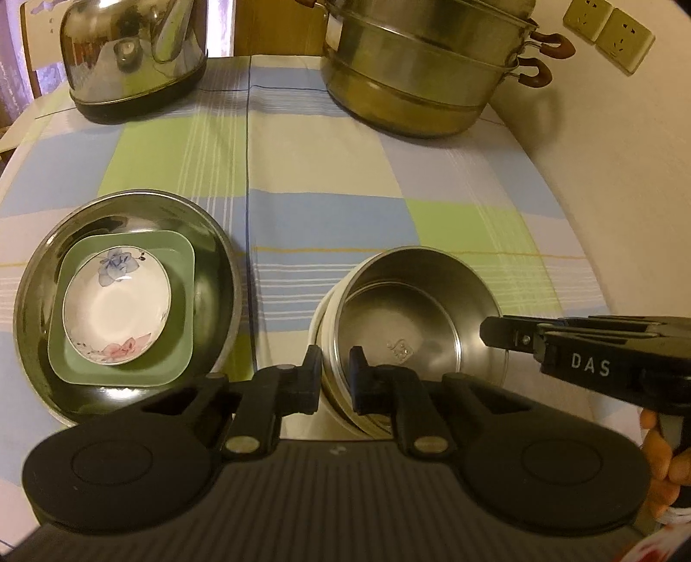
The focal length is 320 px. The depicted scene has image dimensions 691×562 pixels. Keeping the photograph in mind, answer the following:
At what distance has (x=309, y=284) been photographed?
0.27 meters

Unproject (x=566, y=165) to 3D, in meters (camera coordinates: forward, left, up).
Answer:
(0.397, -0.366, 0.172)

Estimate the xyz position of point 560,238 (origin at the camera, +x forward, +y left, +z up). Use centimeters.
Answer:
(37.6, -31.7, 5.0)

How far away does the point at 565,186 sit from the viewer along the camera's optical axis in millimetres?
407

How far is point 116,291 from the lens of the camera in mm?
224

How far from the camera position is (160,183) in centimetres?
29.5

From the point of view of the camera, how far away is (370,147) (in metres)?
0.38

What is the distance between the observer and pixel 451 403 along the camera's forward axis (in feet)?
0.27

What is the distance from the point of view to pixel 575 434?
0.169ft

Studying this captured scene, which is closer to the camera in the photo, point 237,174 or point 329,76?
point 237,174

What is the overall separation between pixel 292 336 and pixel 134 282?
14.0cm

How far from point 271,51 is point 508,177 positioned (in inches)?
17.75

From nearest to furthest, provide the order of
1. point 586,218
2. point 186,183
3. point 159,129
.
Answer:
point 186,183
point 159,129
point 586,218

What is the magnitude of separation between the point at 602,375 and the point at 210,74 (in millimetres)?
569

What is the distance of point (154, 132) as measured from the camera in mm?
328

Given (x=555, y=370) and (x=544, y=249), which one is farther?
(x=544, y=249)

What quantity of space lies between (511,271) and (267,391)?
323mm

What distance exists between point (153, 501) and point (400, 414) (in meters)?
0.06

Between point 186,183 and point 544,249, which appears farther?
point 544,249

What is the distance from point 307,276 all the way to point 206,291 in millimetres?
87

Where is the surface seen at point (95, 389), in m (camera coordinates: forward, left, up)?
(0.183, 0.185, -0.088)

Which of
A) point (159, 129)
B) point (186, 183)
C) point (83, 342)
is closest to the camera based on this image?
point (83, 342)

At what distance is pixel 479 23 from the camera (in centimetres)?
24.3
